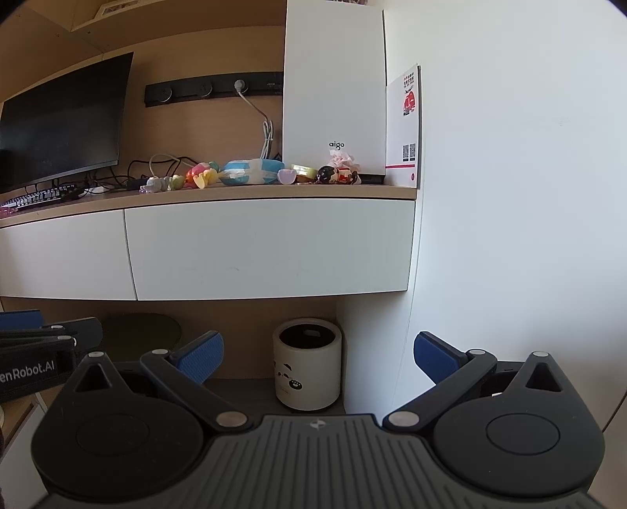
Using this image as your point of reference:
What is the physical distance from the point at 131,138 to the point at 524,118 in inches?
43.17

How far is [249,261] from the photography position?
0.44 meters

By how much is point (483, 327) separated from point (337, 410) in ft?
2.65

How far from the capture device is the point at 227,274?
0.44 metres

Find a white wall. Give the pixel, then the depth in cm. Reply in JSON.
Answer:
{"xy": [510, 196], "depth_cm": 25.2}

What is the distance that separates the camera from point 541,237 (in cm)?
21.5

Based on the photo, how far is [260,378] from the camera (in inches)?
44.31

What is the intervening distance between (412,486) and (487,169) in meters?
0.34

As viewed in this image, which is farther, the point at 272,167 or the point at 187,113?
the point at 187,113

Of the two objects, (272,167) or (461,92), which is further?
(272,167)

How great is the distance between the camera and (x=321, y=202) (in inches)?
16.93

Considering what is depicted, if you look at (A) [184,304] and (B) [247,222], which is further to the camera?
(A) [184,304]

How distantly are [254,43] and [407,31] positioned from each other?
646mm

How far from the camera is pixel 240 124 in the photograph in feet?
2.79

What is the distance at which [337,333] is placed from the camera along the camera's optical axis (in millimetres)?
979

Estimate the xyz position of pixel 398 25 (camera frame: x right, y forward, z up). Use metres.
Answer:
(0.150, 0.399, 0.462)

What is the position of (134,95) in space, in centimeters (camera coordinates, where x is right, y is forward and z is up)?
(-66.5, 75.4, 61.7)

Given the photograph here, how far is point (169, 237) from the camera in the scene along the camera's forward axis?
0.41 m
